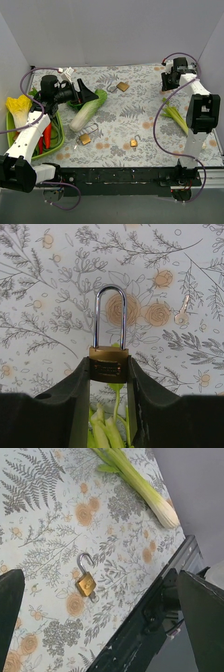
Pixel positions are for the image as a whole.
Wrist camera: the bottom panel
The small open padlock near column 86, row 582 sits 334 millimeters from the gripper's fingertips.
